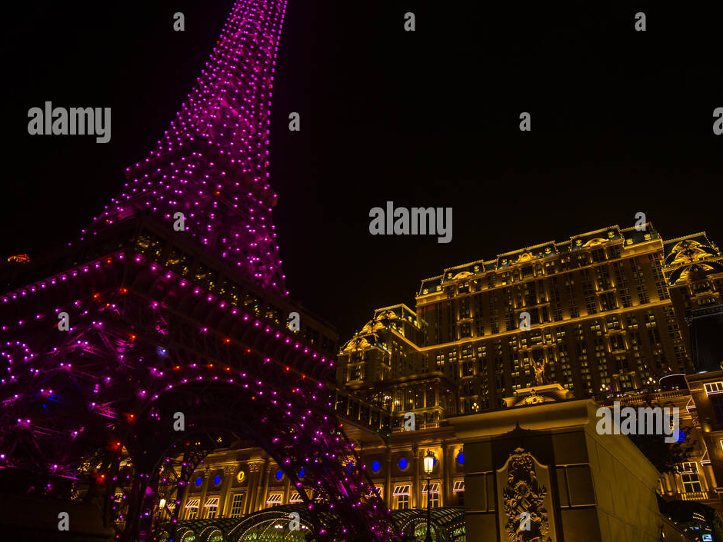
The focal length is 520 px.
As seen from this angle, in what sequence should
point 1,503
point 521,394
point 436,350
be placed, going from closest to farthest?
point 521,394 < point 1,503 < point 436,350

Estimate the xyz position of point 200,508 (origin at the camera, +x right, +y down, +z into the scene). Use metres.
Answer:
(-12.83, 19.15, 43.80)

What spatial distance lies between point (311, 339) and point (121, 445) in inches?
443

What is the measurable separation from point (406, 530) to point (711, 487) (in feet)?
62.6

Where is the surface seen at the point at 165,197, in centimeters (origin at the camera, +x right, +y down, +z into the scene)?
(-1038, -393, 2883)

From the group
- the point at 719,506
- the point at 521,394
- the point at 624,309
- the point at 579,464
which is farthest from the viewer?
the point at 624,309

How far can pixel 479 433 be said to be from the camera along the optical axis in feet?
25.4

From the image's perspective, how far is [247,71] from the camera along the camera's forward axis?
1532 inches

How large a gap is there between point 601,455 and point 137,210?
23.2 metres

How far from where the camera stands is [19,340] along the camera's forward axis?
75.5 ft

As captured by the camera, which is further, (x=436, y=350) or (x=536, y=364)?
(x=436, y=350)

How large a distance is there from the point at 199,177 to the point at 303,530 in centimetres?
2111

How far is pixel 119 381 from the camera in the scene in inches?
891

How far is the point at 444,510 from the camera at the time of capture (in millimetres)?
26175

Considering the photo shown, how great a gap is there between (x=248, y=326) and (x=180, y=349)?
369 centimetres

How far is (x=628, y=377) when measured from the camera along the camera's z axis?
53857 mm

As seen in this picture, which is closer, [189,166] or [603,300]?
[189,166]

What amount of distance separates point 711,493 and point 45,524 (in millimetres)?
33674

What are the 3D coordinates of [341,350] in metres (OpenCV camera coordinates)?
(-2.60, 11.19, 74.33)

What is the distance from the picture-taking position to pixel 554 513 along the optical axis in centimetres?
663

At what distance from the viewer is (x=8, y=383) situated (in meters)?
19.1

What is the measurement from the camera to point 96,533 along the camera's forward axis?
1876 cm

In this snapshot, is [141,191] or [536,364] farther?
[141,191]
